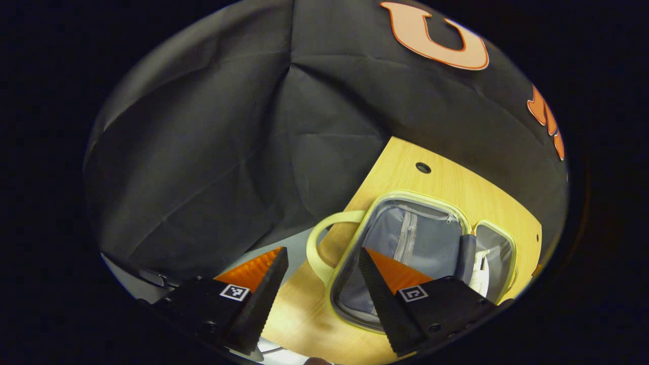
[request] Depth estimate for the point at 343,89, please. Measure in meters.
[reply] Approximately 0.47 meters.
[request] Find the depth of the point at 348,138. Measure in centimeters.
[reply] Approximately 61 centimeters.
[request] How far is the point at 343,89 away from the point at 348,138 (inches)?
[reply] Approximately 9 inches.
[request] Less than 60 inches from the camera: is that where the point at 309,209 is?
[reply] Yes.
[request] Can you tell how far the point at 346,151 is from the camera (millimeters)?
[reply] Approximately 647 millimeters.
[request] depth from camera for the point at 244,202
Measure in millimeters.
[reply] Approximately 575 millimeters.
